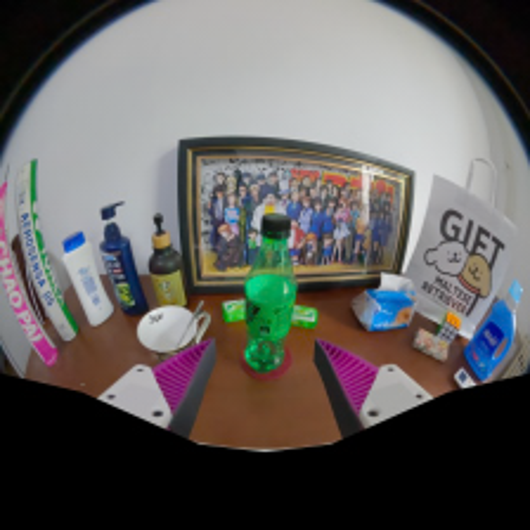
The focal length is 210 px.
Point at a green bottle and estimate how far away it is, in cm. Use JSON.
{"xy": [270, 287], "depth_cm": 22.0}
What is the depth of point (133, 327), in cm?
36.1
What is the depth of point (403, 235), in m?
0.504
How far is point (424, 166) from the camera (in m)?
0.475
